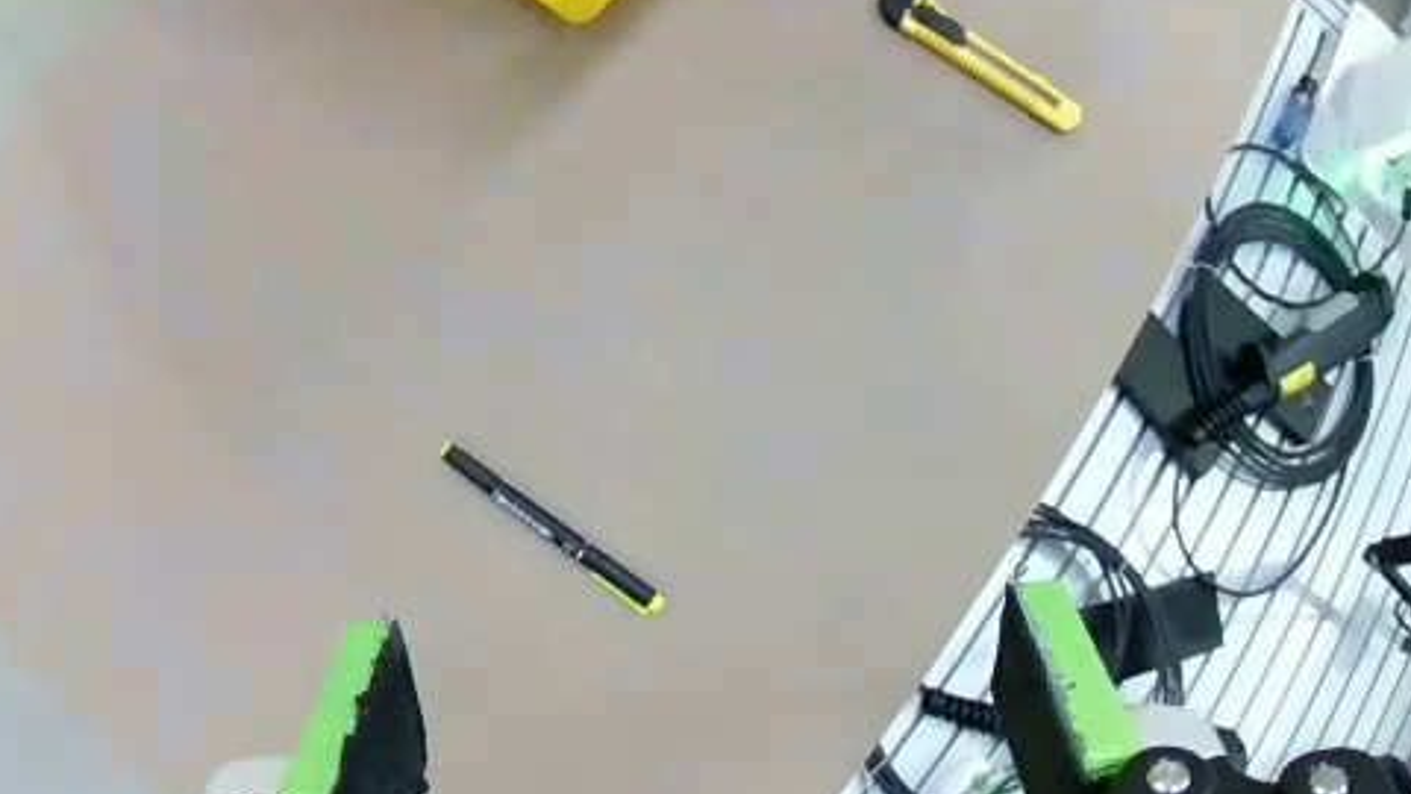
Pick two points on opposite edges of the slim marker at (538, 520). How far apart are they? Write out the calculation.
Physical span ~ 13.5 cm
Endpoints: (442, 448), (658, 610)
Span in pixels = sqrt((658 - 442)**2 + (610 - 448)**2) = 270 px
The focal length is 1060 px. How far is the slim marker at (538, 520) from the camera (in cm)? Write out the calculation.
Distance from the camera = focal length * physical span / span in pixels = 1060 * 13.5 / 270 = 53.0 cm
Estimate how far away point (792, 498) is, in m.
0.542
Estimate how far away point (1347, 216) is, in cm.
79.9
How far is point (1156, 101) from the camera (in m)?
0.635
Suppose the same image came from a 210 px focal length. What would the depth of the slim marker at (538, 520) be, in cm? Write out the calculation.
Distance from the camera = focal length * physical span / span in pixels = 210 * 13.5 / 270 = 10.5 cm
